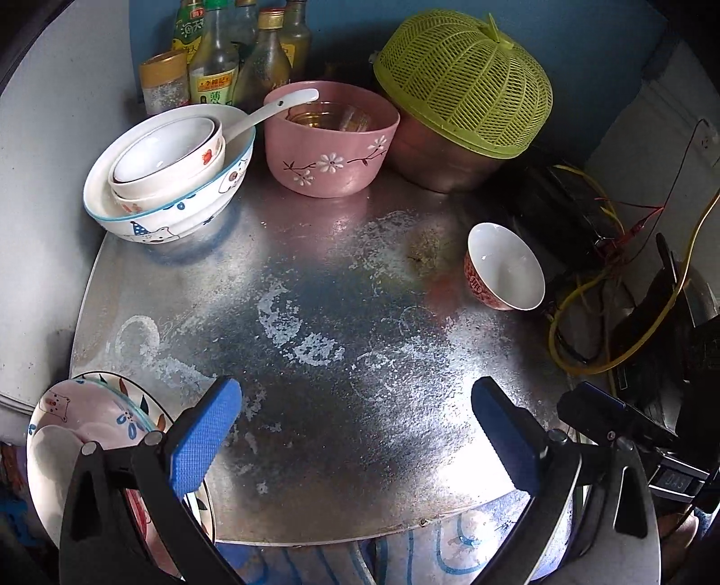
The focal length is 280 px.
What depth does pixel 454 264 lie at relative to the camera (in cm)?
31.6

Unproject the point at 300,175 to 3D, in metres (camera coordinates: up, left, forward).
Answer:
(0.130, 0.062, 0.266)

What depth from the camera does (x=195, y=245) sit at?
0.835ft

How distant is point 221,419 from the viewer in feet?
0.290

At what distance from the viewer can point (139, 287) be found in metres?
0.219

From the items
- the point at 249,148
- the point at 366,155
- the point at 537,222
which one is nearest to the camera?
the point at 249,148

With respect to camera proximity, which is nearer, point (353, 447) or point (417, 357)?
point (353, 447)

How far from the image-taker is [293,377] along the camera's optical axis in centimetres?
22.2

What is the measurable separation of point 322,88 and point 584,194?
0.409 meters

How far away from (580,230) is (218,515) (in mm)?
512

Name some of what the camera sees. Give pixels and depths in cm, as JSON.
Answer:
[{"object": "metal basin", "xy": [432, 162], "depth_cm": 31.3}, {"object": "spoon", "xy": [270, 113], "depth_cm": 20.9}, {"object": "counter", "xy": [342, 324], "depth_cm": 25.3}]

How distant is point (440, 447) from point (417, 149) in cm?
33.1

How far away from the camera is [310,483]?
184 millimetres

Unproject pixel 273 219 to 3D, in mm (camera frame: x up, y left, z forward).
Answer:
(89, 96, 290)

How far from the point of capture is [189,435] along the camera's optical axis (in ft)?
0.220

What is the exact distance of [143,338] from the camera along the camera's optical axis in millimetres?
200

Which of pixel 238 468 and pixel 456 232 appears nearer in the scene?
pixel 238 468

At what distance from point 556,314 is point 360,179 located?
289 mm
